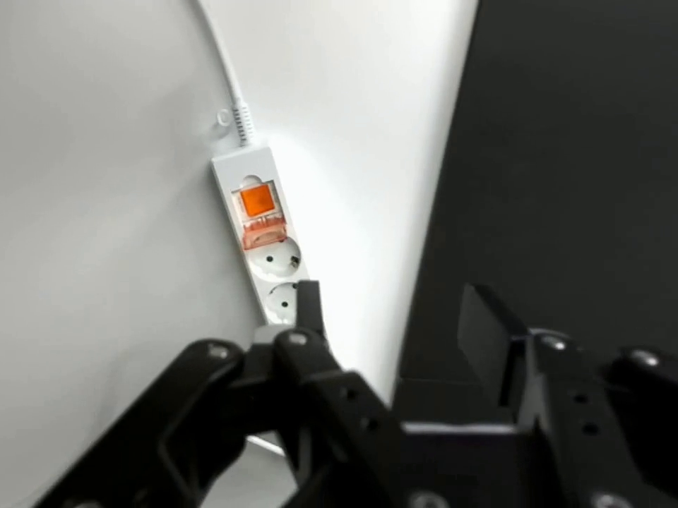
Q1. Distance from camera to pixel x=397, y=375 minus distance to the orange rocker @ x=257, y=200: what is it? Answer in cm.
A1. My estimate is 10.6 cm.

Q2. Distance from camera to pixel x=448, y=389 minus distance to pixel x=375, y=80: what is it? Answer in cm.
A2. My estimate is 10.2 cm.

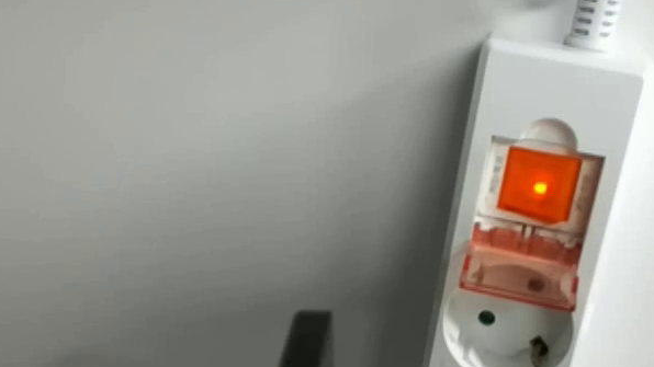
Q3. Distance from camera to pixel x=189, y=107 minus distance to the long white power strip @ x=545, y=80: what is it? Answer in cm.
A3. My estimate is 7.2 cm.

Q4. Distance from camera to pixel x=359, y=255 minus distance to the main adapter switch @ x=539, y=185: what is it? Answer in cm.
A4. My estimate is 5.6 cm.

